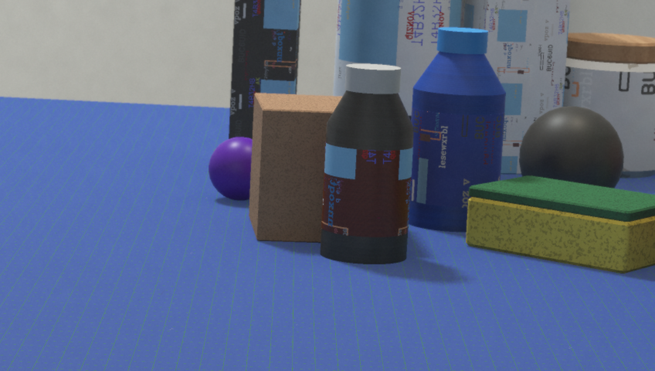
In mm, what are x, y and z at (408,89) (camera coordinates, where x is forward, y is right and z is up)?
(1459, 57, 67)

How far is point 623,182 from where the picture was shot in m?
1.475

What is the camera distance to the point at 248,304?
1.017m

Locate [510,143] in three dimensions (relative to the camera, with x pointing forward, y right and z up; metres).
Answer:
(1.480, 0.130, 0.030)

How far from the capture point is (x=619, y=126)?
148.0 centimetres

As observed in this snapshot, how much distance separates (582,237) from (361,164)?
0.132 metres

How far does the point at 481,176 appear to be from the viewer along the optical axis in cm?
124.1

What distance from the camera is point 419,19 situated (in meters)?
1.453

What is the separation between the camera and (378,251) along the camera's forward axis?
1131mm

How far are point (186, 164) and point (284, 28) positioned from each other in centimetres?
12.2

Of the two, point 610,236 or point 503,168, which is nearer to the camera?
point 610,236

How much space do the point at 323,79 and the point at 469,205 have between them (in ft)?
11.487

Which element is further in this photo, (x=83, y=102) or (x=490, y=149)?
(x=83, y=102)

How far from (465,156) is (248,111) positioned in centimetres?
22.9

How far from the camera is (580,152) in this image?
1.305m

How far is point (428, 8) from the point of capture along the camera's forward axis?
1.454 metres
